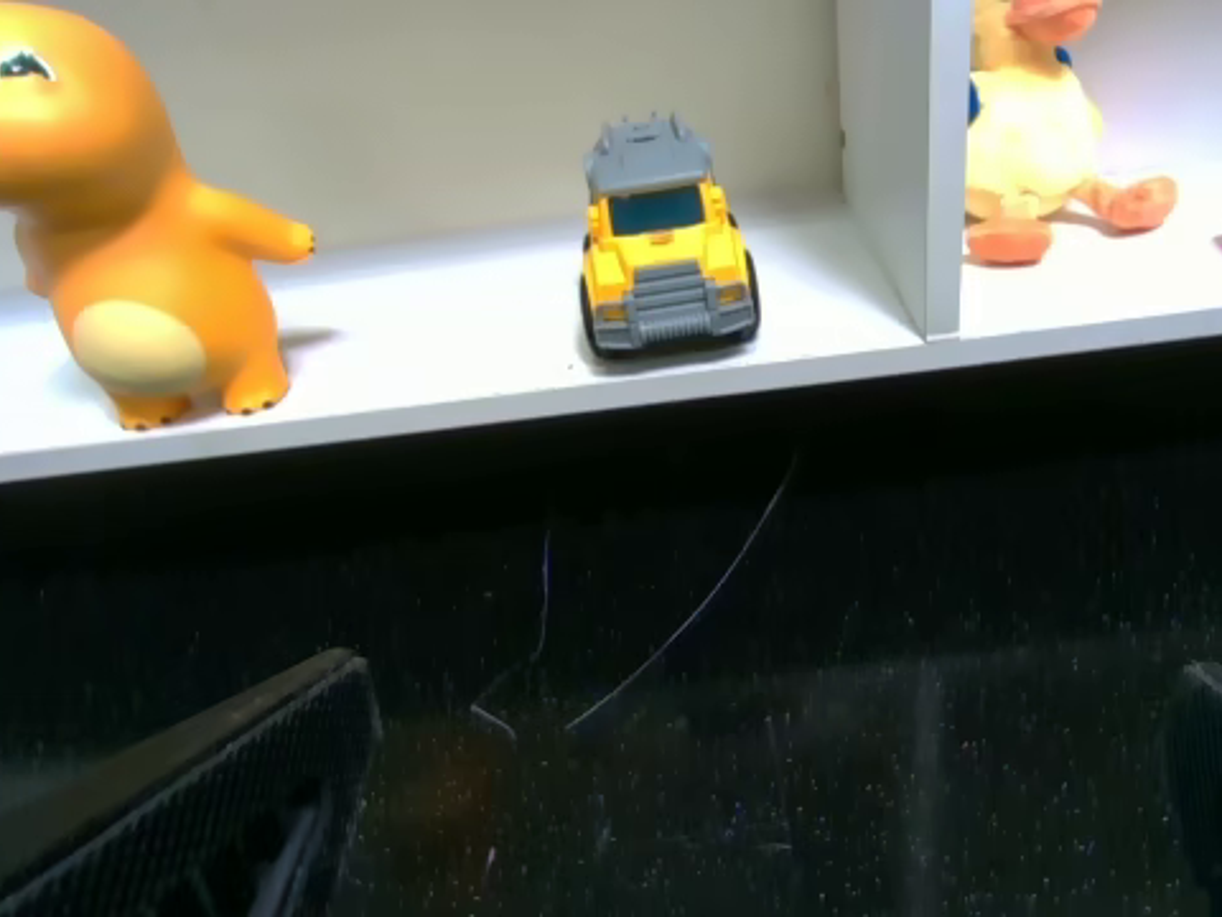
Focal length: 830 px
The side of the image the yellow truck at pixel (670, 278) must move toward to reach the orange dinosaur at pixel (49, 136) is the left.
Moving the yellow truck at pixel (670, 278) over to the yellow duck plush at pixel (1037, 123) requires a horizontal shift in the frame to the right.
In this shot, the vertical image direction of the yellow duck plush at pixel (1037, 123) with respect to the yellow truck at pixel (670, 278) is up.
the on-screen vertical direction for getting the yellow truck at pixel (670, 278) to the orange dinosaur at pixel (49, 136) is up
